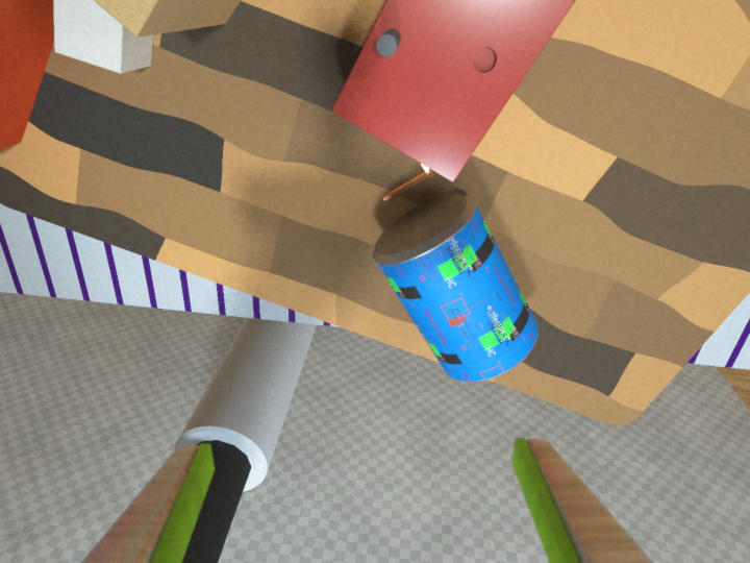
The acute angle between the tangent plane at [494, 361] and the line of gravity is 81 deg.
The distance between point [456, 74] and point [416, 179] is 9.2 cm.
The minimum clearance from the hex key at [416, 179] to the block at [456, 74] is 0.8 cm.
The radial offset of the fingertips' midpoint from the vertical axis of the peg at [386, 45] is 6.6 cm.
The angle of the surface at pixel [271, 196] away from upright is 90 deg.
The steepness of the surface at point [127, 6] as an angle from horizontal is 0 deg.
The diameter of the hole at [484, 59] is 1.2 cm.
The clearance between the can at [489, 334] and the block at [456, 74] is 2.0 cm.
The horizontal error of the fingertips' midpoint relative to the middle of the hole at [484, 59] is 6.8 cm.
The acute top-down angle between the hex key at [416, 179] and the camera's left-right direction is 33 deg.
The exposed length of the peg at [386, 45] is 3.9 cm.
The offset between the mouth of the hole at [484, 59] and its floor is 0.5 cm.
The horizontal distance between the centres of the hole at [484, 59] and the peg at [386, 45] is 4.8 cm.
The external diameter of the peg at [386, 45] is 0.9 cm.
